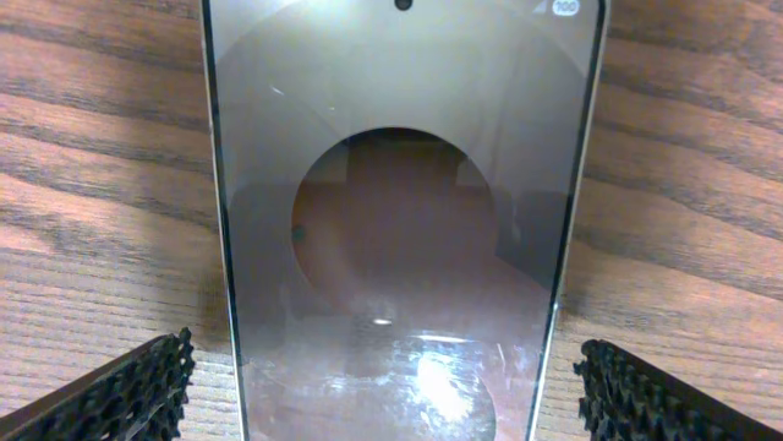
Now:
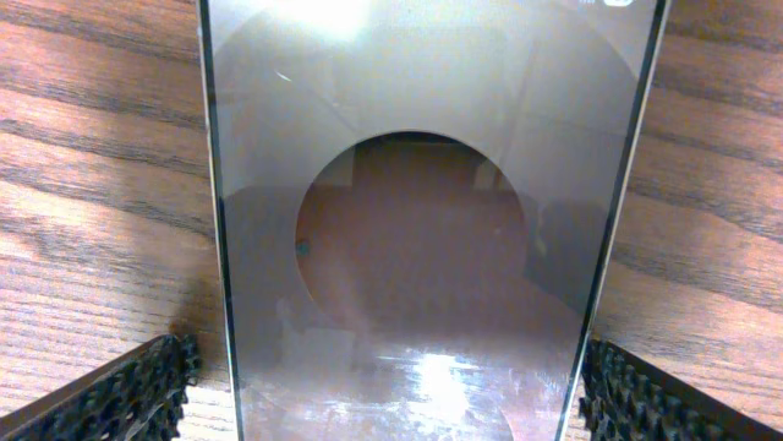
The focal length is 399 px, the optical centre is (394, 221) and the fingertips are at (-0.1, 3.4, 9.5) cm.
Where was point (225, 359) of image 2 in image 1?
[229, 338]
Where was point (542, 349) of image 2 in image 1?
[515, 322]
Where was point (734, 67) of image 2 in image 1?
[673, 67]
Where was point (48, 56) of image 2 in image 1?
[64, 68]
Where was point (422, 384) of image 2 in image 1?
[409, 357]
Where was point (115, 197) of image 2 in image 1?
[126, 194]
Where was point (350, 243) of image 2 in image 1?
[343, 232]
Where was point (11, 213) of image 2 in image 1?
[30, 211]
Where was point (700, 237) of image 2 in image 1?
[654, 217]
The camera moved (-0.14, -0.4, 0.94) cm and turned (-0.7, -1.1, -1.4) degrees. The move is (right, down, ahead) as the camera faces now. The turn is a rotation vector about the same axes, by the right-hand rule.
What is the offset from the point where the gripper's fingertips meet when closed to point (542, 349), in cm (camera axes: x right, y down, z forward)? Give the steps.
Match in image 1: (515, 322)
Lens distortion: small
Without the rotation = (515, 322) rotated by (0.7, 1.1, 1.4) degrees = (521, 320)
Disparity in y = 320 - 349 = -29 px
Pixels from centre = 320 - 221 = 99 px
Depth = (focal length * move down - pixels from centre * move ahead) / disparity = (399 * (-0.4) - 99 * 0.94) / (-29) = (-159.6 - 93.06) / (-29) = -252.66 / (-29) = 8.7 cm
Right of the camera = (x - centre x) * depth / focal length = (542 - 394) * 8.7 / 399 = 3.2 cm
Down from the camera = (y - centre y) * depth / focal length = (349 - 221) * 8.7 / 399 = 2.8 cm
From the fingertips = (right, down, depth) - fingertips = (3.2, 2.8, 8.7) - (-0.1, 3.4, 9.5) = (3.3, -0.6, -0.8) cm
Is that point where the fingertips would close? maybe
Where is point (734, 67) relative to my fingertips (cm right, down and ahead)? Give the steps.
Match in image 1: (673, 67)
Lens distortion: small
Without the rotation = (673, 67) rotated by (0.7, 1.1, 1.4) degrees = (690, 66)
Disparity in x = 690 - 734 = -44 px
Pixels from centre = 690 - 394 = 296 px
Depth = (focal length * move right - pixels from centre * move ahead) / disparity = (399 * (-0.14) - 296 * 0.94) / (-44) = (-55.86 - 278.24) / (-44) = -334.1 / (-44) = 7.6 cm
Right of the camera ≈ 6.6 cm
Down from the camera ≈ -3.0 cm
From the fingertips = (right, down, depth) - fingertips = (6.6, -3.0, 7.6) - (-0.1, 3.4, 9.5) = (6.7, -6.4, -1.9) cm
Is that point where the fingertips would close? no
